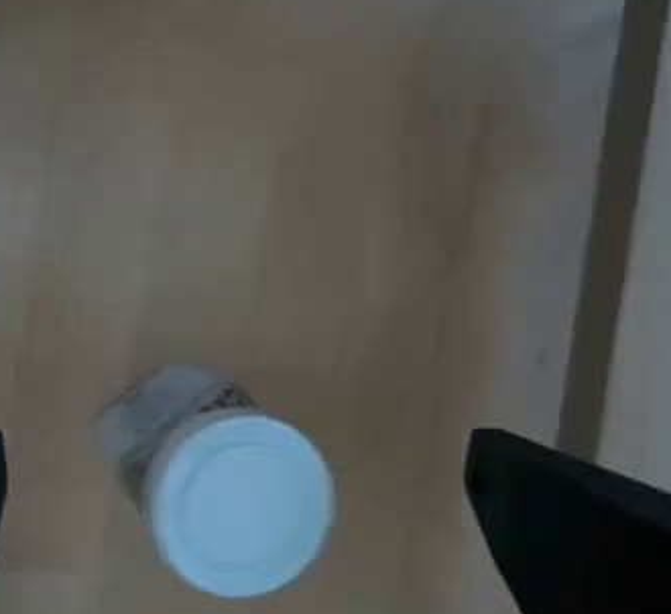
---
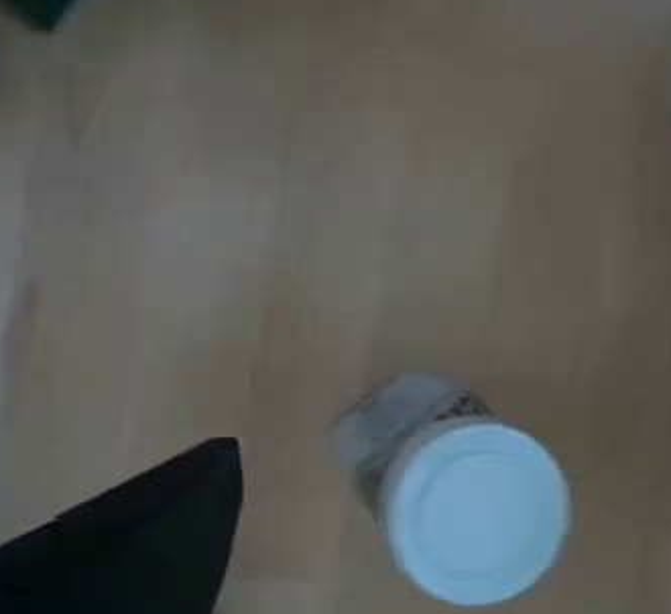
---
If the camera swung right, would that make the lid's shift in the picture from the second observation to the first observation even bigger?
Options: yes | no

yes

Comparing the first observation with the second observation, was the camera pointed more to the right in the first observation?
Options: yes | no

yes

